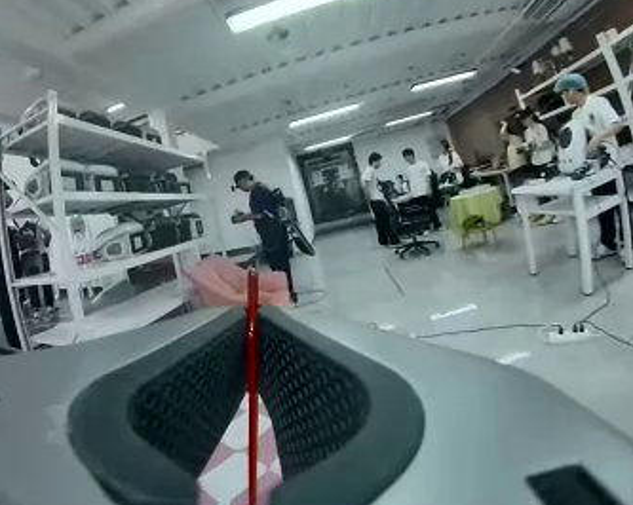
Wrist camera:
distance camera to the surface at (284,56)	2739mm
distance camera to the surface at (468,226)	3446mm
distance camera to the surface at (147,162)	2240mm
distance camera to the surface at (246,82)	3049mm
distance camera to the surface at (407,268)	3635mm
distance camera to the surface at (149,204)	2049mm
